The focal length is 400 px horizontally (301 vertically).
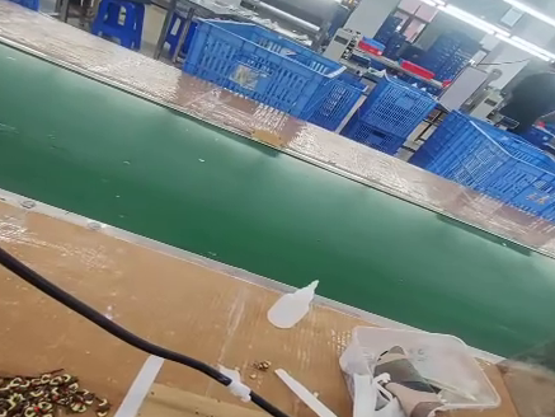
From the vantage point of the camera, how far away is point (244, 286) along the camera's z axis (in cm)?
49.6

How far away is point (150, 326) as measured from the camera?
1.250ft

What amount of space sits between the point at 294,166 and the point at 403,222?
307mm

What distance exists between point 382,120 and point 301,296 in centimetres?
298.0

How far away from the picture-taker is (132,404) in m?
0.301

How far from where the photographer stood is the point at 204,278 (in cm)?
48.4

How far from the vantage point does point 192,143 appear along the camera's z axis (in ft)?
2.750

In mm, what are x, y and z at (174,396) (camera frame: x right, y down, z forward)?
(-90, 217, 321)

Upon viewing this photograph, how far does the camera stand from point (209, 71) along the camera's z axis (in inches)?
53.04

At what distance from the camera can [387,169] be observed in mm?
1240

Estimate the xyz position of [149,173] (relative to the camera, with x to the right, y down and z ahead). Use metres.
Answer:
(-0.208, -0.071, 0.671)

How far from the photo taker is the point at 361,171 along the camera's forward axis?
44.55 inches

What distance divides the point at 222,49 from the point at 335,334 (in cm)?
118.5

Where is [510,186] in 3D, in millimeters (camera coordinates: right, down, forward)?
(837, -95, 1517)

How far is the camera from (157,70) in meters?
1.266
